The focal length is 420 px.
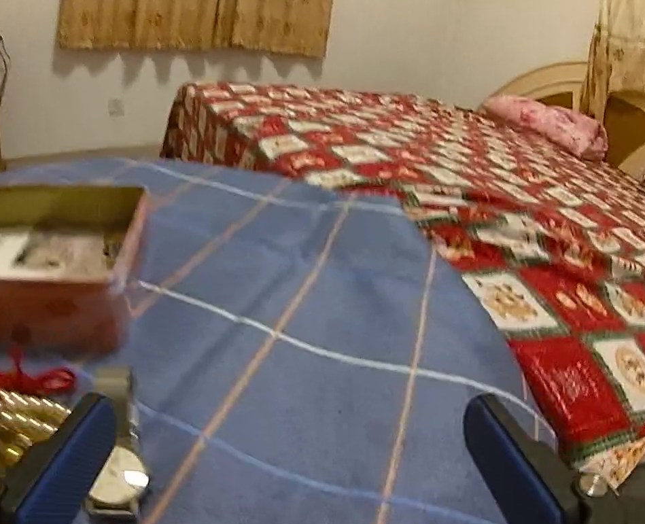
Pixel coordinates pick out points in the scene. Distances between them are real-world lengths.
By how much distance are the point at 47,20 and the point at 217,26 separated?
3.048ft

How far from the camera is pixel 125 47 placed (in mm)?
1789

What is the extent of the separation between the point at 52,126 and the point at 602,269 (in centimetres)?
241.8

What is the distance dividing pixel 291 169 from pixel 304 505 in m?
0.526

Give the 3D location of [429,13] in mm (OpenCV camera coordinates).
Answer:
(802, -1776, 2545)

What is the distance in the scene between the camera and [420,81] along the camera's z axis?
9.254 feet

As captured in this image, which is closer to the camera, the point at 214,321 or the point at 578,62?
the point at 214,321

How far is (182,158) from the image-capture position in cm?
134.4

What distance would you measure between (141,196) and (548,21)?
8.609ft

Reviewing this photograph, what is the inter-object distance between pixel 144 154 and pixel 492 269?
7.366ft

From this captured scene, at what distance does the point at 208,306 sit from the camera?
27.7 cm

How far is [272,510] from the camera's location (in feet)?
0.513

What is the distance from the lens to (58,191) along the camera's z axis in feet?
1.007

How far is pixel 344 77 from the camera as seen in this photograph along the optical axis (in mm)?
2552

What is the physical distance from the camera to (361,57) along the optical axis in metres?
2.518

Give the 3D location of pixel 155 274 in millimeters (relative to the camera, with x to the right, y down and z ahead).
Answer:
(-126, 9, 298)

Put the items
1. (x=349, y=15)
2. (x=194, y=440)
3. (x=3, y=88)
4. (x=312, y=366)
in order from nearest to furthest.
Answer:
(x=194, y=440), (x=312, y=366), (x=3, y=88), (x=349, y=15)

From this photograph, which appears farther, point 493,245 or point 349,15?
point 349,15

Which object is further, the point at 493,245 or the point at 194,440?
the point at 493,245

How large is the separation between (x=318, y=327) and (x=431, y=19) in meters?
3.030

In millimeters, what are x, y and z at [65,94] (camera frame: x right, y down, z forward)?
(-1351, -925, 1796)

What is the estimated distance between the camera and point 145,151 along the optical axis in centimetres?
219.1

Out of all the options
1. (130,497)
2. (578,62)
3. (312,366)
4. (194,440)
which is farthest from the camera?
(578,62)
